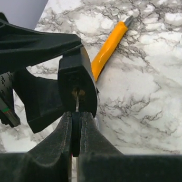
In this image, the depth of point (149,147) is roughly 28.7cm.
In this image, the depth of the key located at (77,102) is roughly 17.0cm.
In this image, the depth of point (130,0) is roughly 39.9cm.
In this image, the depth of point (66,151) is roughly 8.2cm.
